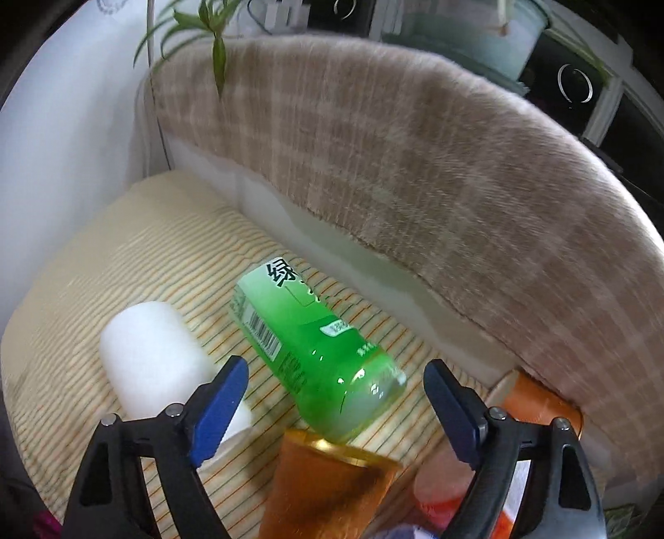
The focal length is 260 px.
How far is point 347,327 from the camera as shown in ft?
0.484

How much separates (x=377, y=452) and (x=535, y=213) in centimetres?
18.2

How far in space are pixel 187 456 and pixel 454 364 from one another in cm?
21.7

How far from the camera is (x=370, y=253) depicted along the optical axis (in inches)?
7.68

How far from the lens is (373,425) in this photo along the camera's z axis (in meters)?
0.169

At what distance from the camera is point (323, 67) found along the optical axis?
0.108 metres

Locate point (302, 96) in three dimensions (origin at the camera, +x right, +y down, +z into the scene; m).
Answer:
(-0.021, -0.123, 0.131)

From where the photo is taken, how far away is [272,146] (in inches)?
7.06

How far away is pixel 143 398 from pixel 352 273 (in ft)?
0.616

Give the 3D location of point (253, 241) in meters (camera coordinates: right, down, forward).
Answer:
(-0.083, -0.046, 0.253)

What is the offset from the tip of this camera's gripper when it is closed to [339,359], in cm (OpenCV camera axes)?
(0.1, 0.2, 0.2)

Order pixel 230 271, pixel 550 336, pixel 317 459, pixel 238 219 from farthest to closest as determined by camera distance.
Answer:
1. pixel 238 219
2. pixel 230 271
3. pixel 550 336
4. pixel 317 459

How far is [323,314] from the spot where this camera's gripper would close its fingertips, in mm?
29

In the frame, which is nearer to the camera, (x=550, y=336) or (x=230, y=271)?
(x=550, y=336)

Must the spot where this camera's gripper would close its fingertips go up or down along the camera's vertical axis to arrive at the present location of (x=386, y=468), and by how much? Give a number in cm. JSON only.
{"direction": "down", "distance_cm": 5.0}

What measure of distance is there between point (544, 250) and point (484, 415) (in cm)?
9.1

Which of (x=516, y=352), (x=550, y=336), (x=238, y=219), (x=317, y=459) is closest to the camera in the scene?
(x=317, y=459)

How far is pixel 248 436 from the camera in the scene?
15.2 centimetres

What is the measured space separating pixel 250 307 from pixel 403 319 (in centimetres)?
13.1

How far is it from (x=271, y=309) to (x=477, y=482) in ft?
0.443

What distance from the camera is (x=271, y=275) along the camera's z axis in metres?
0.161

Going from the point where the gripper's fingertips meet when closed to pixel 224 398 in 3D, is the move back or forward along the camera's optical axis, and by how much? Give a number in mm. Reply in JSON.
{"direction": "back", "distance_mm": 46}

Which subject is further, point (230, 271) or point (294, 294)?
point (230, 271)

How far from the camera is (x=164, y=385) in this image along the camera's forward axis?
0.104 m

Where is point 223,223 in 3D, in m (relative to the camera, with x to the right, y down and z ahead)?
(-0.125, -0.072, 0.263)

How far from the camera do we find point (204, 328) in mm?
193

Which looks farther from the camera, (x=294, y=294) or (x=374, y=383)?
(x=294, y=294)
